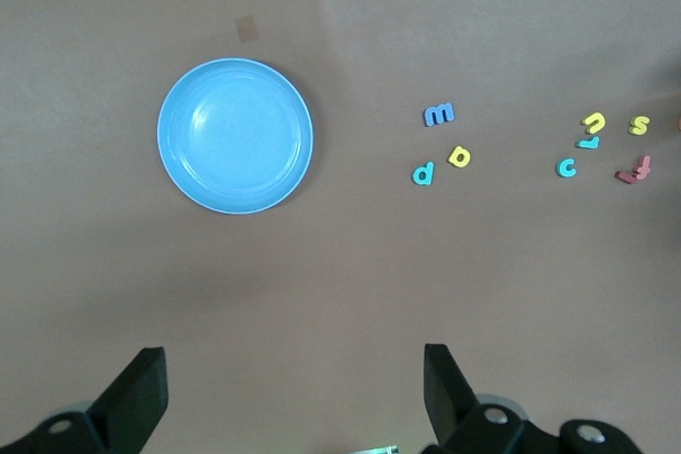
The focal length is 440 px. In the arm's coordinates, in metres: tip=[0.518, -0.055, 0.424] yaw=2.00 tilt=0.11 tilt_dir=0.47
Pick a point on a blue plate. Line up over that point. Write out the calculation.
Blue plate: at (235, 133)
Where the gripper would land: (315, 172)
Error right in the picture: about -0.103 m
Error up in the picture: about 0.057 m
Picture right, in the arm's axes = (cos(yaw), sin(yaw)) = (cos(2.00), sin(2.00)) = (-0.416, 0.909)
Picture up, in the arm's axes = (-sin(yaw), cos(yaw)) = (-0.909, -0.416)
Move = error right * picture right + error up * picture up = -0.103 * (-0.416, 0.909) + 0.057 * (-0.909, -0.416) = (-0.009, -0.117) m
Goal = tip + move = (0.518, -0.055) + (-0.009, -0.117) = (0.509, -0.172) m
Distance to move = sqrt((-0.009)^2 + (-0.117)^2) = 0.117 m
Lined up to begin with (within 0.02 m)? 0.117 >= 0.02, so no
